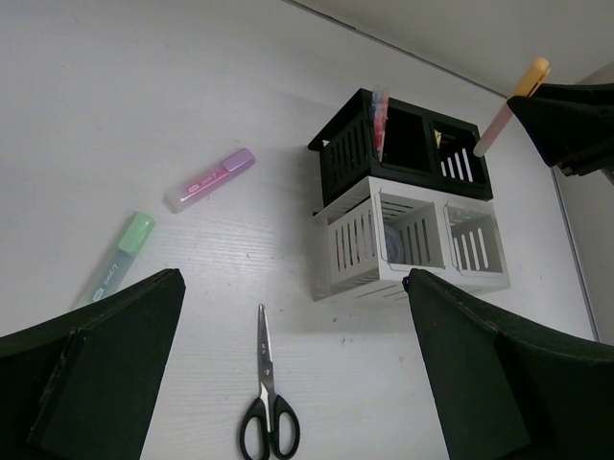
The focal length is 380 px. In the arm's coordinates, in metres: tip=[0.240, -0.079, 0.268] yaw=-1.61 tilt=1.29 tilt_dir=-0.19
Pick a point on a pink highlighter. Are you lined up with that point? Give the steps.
Pink highlighter: pixel (193, 191)
Going straight down, the gripper lands at: (185, 337)
Error right in the image ~ -0.010 m (measured in the arm's xy plane; from this camera angle, the point appears right of the landing spot)
Error up in the image ~ 0.153 m
Image right, in the arm's axes = (cos(yaw), sin(yaw)) = (cos(-1.61), sin(-1.61)) = (-0.039, -0.999)
Image up, in the arm's axes = (-sin(yaw), cos(yaw)) = (0.999, -0.039)
Move = error right * image right + error up * image up = -0.010 * (-0.039, -0.999) + 0.153 * (0.999, -0.039) = (0.153, 0.004) m
New position = tip + move = (0.240, -0.079) + (0.153, 0.004) = (0.393, -0.075) m
Length of the move = sqrt(0.153**2 + 0.004**2) = 0.153 m
Lined up (within 0.02 m)? 0.153 >= 0.02, so no
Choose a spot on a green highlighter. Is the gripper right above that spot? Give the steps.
Green highlighter: pixel (107, 280)
Going straight down, the gripper lands at: (185, 337)
Error right in the image ~ -0.077 m
Error up in the image ~ 0.047 m
Image right, in the arm's axes = (cos(yaw), sin(yaw)) = (cos(-1.61), sin(-1.61)) = (-0.039, -0.999)
Image up, in the arm's axes = (-sin(yaw), cos(yaw)) = (0.999, -0.039)
Move = error right * image right + error up * image up = -0.077 * (-0.039, -0.999) + 0.047 * (0.999, -0.039) = (0.050, 0.075) m
New position = tip + move = (0.240, -0.079) + (0.050, 0.075) = (0.290, -0.004) m
Length of the move = sqrt(0.050**2 + 0.075**2) = 0.090 m
Lined up (within 0.02 m)? 0.090 >= 0.02, so no
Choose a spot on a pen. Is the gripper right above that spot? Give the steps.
Pen: pixel (535, 74)
Going straight down, the gripper lands at: (185, 337)
Error right in the image ~ 0.258 m
Error up in the image ~ 0.228 m
Image right, in the arm's axes = (cos(yaw), sin(yaw)) = (cos(-1.61), sin(-1.61)) = (-0.039, -0.999)
Image up, in the arm's axes = (-sin(yaw), cos(yaw)) = (0.999, -0.039)
Move = error right * image right + error up * image up = 0.258 * (-0.039, -0.999) + 0.228 * (0.999, -0.039) = (0.218, -0.267) m
New position = tip + move = (0.240, -0.079) + (0.218, -0.267) = (0.458, -0.346) m
Length of the move = sqrt(0.218**2 + (-0.267)**2) = 0.345 m
Lined up (within 0.02 m)? 0.345 >= 0.02, so no
